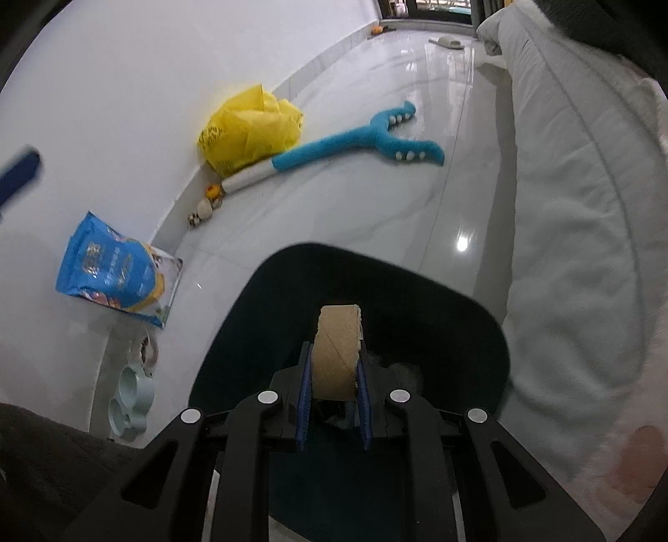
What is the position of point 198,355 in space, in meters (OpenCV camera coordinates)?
(-0.322, 0.179, 0.538)

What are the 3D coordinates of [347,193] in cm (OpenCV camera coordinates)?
(3.6, -20.8, 58.5)

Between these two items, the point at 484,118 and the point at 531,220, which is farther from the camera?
the point at 484,118

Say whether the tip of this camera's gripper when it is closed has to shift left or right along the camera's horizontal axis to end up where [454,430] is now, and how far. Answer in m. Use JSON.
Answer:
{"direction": "right", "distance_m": 0.037}

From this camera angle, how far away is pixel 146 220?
1.981 ft

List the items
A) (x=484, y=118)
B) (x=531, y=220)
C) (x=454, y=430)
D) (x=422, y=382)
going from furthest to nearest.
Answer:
(x=484, y=118)
(x=422, y=382)
(x=531, y=220)
(x=454, y=430)

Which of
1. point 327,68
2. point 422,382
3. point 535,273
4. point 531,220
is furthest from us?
point 327,68

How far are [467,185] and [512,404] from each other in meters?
0.53

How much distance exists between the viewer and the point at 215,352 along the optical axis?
0.20m

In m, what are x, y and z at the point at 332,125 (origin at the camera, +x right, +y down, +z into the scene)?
(0.001, -0.503, 0.717)

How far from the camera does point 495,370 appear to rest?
0.14 metres

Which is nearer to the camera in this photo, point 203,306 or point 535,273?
point 535,273

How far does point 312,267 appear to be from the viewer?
0.23 metres

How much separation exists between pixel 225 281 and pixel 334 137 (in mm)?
476

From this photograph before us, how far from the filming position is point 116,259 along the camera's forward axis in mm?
457

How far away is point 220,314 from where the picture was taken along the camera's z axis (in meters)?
0.56

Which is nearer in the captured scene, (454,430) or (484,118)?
(454,430)

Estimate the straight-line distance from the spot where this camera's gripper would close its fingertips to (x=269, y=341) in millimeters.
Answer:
151

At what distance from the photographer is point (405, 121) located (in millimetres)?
641

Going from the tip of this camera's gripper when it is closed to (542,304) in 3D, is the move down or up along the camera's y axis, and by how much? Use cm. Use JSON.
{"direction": "up", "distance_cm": 2.1}

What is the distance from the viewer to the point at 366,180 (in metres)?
0.58

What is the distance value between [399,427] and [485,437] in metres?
0.03

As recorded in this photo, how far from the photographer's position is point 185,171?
2.161ft

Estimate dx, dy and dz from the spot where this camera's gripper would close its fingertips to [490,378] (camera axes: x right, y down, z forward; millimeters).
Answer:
(110, 32, 17)

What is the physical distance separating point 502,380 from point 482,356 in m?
0.04

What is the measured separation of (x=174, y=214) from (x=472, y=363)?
0.83 m

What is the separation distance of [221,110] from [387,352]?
0.81m
